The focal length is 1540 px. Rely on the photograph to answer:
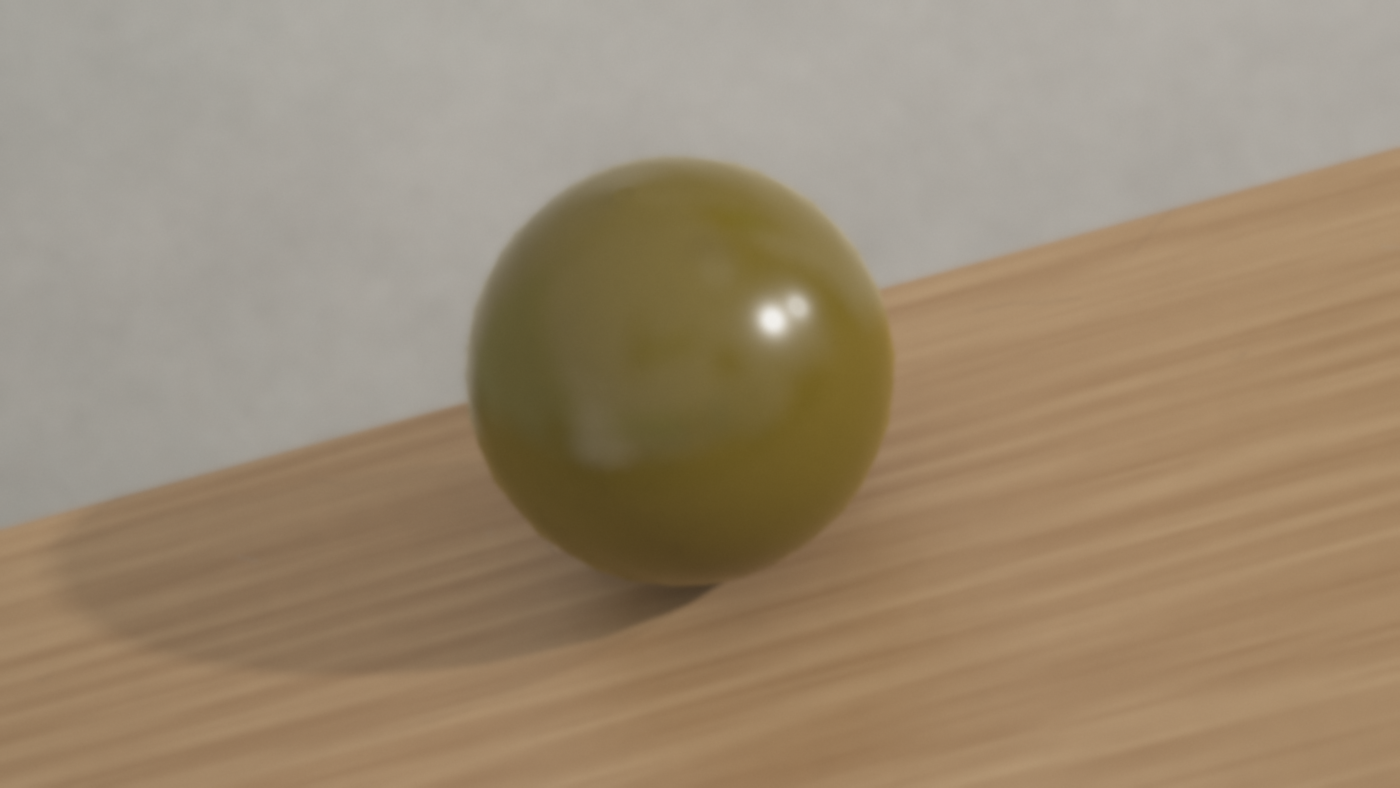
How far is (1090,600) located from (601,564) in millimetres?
62

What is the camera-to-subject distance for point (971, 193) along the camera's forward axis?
55.8 cm

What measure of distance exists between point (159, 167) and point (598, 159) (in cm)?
14.5

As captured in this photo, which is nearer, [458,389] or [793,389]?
[793,389]

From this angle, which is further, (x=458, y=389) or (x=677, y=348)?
(x=458, y=389)

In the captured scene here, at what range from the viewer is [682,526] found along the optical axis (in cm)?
18.4

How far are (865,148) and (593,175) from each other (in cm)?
35.5

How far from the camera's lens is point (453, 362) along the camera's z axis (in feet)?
1.878

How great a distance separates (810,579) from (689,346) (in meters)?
0.048

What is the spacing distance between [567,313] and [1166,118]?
0.420m

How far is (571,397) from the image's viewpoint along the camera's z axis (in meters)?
0.180

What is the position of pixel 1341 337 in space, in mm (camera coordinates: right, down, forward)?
(92, -8, 222)

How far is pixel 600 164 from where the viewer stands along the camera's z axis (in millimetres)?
530

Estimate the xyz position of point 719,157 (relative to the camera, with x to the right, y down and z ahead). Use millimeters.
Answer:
(7, -82, 535)

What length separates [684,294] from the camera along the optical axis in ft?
0.585

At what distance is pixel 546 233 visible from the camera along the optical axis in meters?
0.189

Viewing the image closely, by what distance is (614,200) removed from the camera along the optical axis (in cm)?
18.7

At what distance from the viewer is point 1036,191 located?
0.561 metres

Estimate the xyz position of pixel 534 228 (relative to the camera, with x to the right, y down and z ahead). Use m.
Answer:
(-0.021, -0.021, 0.192)

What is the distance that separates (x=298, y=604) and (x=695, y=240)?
3.61 inches
